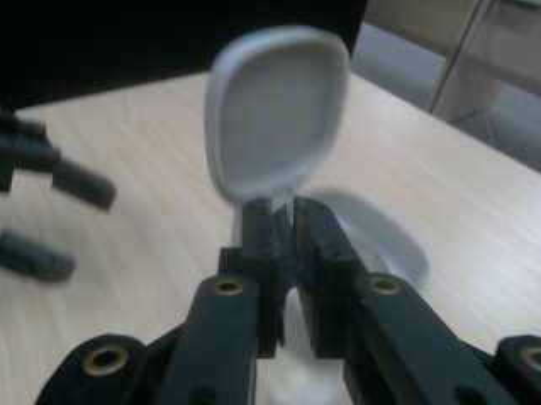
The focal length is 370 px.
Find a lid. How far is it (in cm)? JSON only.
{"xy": [280, 70], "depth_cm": 15.2}
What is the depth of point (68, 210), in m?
0.31
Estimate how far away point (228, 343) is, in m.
0.05
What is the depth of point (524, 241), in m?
0.33
